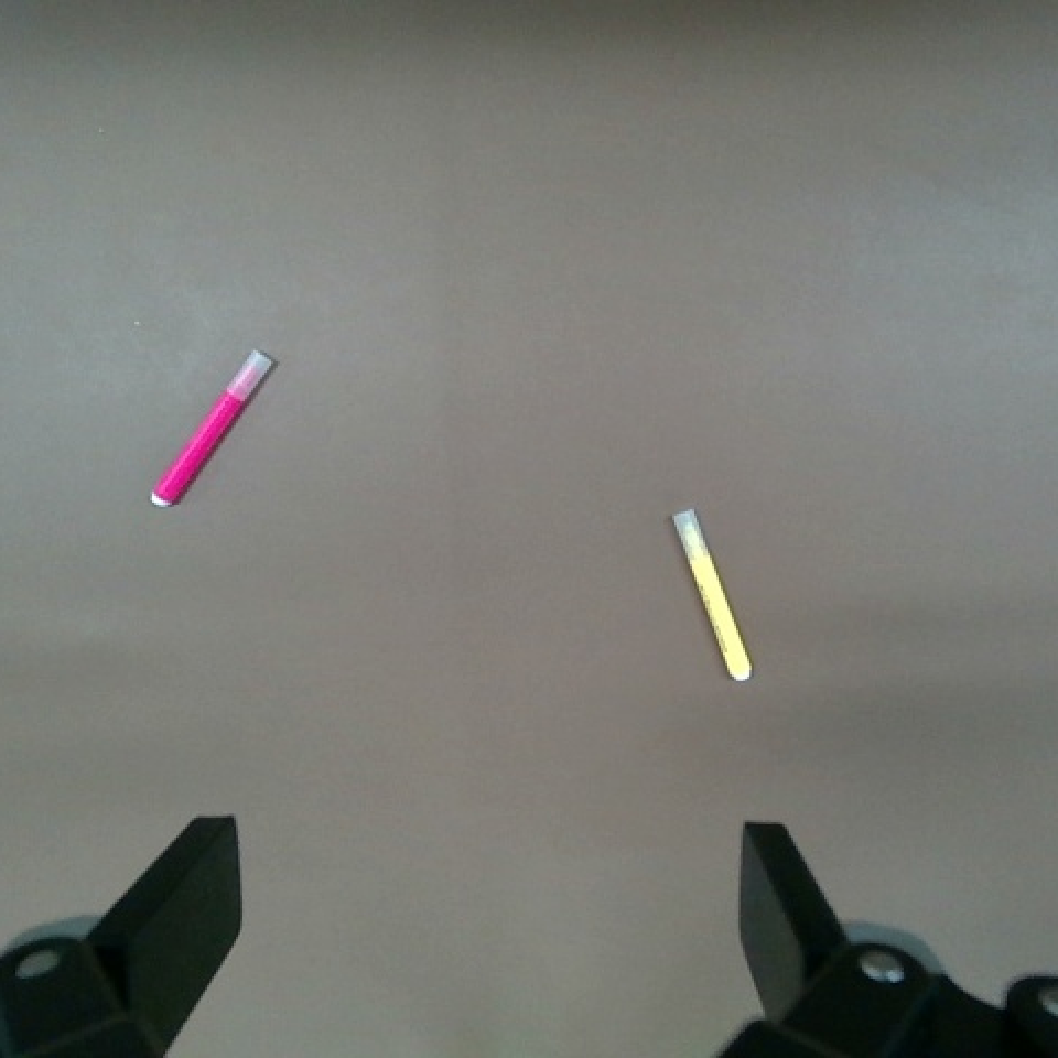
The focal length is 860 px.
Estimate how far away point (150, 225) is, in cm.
59.6
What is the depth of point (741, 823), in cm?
65.4
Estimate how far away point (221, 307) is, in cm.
60.4
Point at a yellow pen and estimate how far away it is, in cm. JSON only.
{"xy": [691, 534], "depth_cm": 62.3}
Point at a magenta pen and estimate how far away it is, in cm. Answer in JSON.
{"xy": [170, 486], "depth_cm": 61.9}
